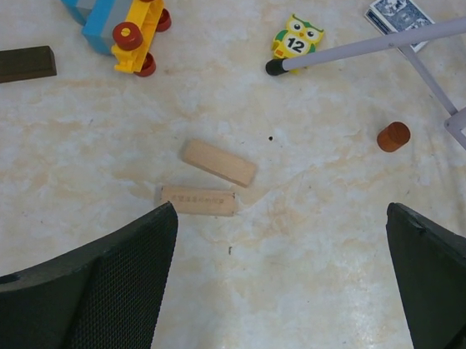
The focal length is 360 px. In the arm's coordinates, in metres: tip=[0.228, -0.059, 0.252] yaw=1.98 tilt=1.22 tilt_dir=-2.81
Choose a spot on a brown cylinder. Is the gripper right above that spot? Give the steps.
Brown cylinder: pixel (394, 136)
Going straight down, the gripper lands at: (237, 260)
Gap right in the image ~ 0.175 m
Gap up in the image ~ 0.141 m
Image right, in the arm's axes = (cos(yaw), sin(yaw)) = (cos(1.98), sin(1.98)) = (-0.398, 0.917)
Image up, in the arm's axes = (-sin(yaw), cos(yaw)) = (-0.917, -0.398)
Move = gap right * image right + gap up * image up = 0.175 * (-0.398, 0.917) + 0.141 * (-0.917, -0.398) = (-0.199, 0.104) m
Goal = tip + move = (0.228, -0.059) + (-0.199, 0.104) = (0.029, 0.045) m
Distance to move = sqrt((-0.199)**2 + 0.104**2) = 0.225 m
Lined up (within 0.02 m)? 0.225 >= 0.02, so no
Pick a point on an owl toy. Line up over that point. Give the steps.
Owl toy: pixel (297, 40)
Going straight down, the gripper lands at: (237, 260)
Gap right in the image ~ 0.061 m
Gap up in the image ~ 0.264 m
Image right, in the arm's axes = (cos(yaw), sin(yaw)) = (cos(1.98), sin(1.98)) = (-0.398, 0.917)
Image up, in the arm's axes = (-sin(yaw), cos(yaw)) = (-0.917, -0.398)
Move = gap right * image right + gap up * image up = 0.061 * (-0.398, 0.917) + 0.264 * (-0.917, -0.398) = (-0.266, -0.049) m
Goal = tip + move = (0.228, -0.059) + (-0.266, -0.049) = (-0.038, -0.108) m
Distance to move = sqrt((-0.266)**2 + (-0.049)**2) = 0.270 m
Already lined up (within 0.02 m)? 0.270 >= 0.02, so no
